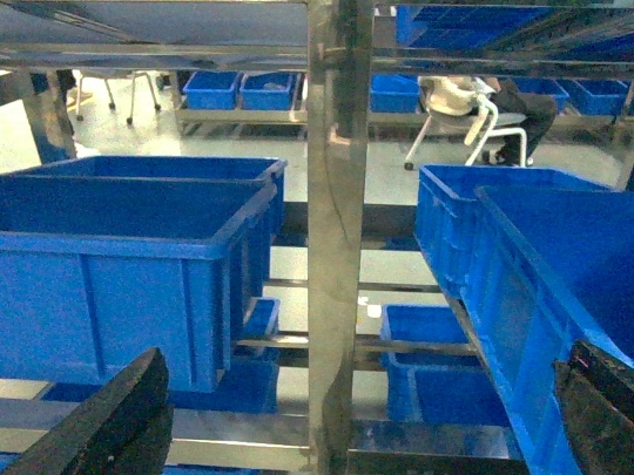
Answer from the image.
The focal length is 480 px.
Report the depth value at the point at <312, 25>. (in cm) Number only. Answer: 28.5
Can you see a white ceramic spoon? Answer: no
